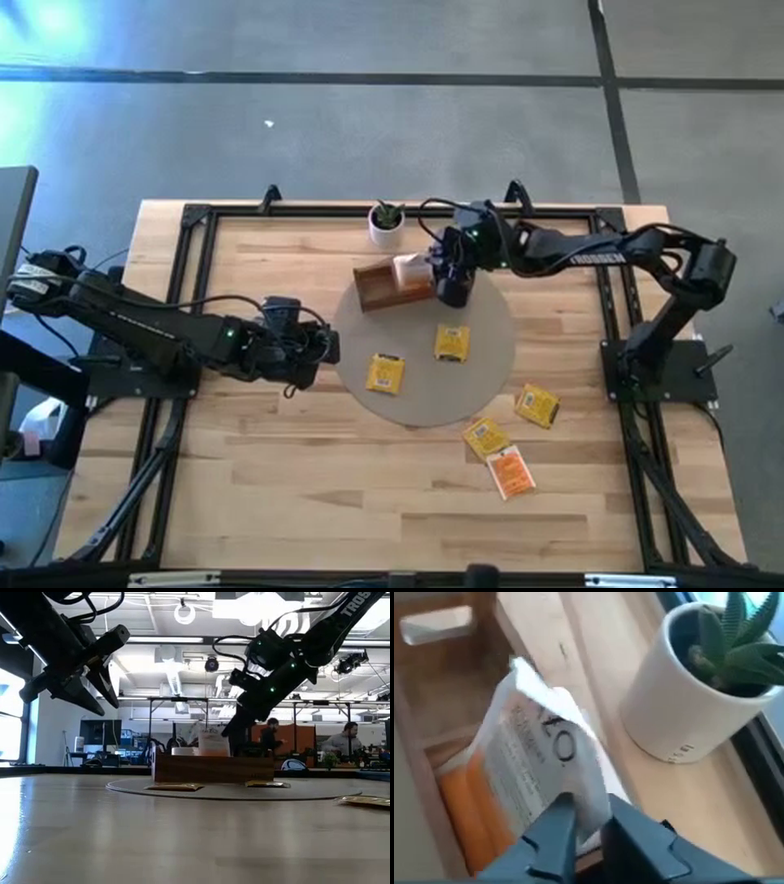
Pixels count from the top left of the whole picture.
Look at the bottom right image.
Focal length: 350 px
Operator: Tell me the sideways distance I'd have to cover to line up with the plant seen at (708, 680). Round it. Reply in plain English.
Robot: The TCP must translate sideways to align with the plant seen at (708, 680), by 7 cm right.
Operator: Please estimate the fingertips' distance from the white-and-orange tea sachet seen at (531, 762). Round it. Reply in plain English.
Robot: Straight-line range from the fingertips to the white-and-orange tea sachet seen at (531, 762): 2 cm.
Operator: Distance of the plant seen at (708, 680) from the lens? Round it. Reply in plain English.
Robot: The depth of the plant seen at (708, 680) is 19 cm.
